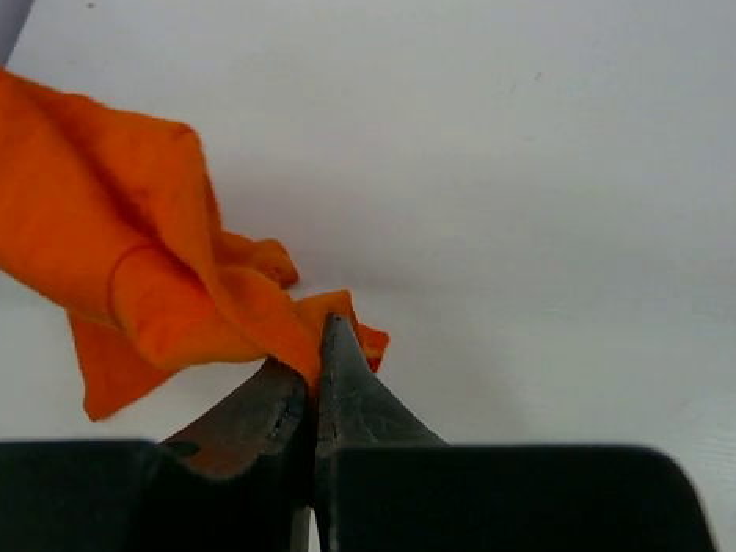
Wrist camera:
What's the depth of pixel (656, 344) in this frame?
Its depth is about 35.0 cm.
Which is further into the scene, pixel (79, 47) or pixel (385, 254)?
My answer is pixel (79, 47).
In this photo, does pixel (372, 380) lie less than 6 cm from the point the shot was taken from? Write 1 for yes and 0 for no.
0
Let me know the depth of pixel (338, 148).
Around 48.4 cm.
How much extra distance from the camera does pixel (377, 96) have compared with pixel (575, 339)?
by 12.0 cm
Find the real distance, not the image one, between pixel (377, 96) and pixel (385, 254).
approx 13.7 cm
